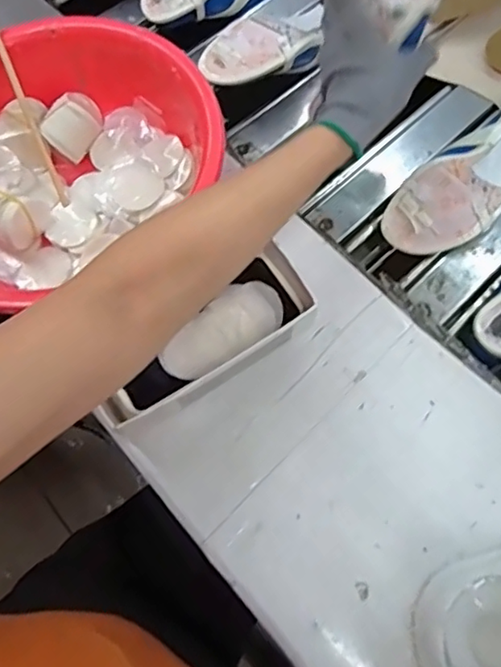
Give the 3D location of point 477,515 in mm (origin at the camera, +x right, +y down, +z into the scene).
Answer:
(177, 139, 474)

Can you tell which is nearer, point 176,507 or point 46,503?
point 176,507

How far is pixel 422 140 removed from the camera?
0.614 metres

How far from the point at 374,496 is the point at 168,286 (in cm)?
24.5

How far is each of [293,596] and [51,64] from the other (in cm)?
51.4

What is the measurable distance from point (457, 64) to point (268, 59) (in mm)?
237

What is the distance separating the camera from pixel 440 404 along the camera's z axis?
0.498 metres

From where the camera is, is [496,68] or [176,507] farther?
[496,68]

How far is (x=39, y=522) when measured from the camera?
112.0 cm

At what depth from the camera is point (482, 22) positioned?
68.9 cm

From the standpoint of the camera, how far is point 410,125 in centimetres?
62.6

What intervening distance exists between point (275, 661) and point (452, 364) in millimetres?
881

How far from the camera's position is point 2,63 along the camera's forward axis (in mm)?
535

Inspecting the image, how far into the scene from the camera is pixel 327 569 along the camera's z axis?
18.53 inches

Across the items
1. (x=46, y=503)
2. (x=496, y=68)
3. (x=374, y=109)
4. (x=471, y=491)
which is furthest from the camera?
(x=46, y=503)

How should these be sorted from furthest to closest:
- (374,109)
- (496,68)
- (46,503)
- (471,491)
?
(46,503), (496,68), (471,491), (374,109)

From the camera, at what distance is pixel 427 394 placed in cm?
50.2

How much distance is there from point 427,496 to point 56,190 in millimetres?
440

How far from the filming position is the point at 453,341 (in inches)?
21.05

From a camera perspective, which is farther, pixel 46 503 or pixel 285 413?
pixel 46 503

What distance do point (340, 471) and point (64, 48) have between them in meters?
0.462

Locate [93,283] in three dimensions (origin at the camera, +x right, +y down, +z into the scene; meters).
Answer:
(-0.093, -0.031, 0.353)

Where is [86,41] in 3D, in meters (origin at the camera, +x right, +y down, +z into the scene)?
(-0.158, -0.279, 0.527)
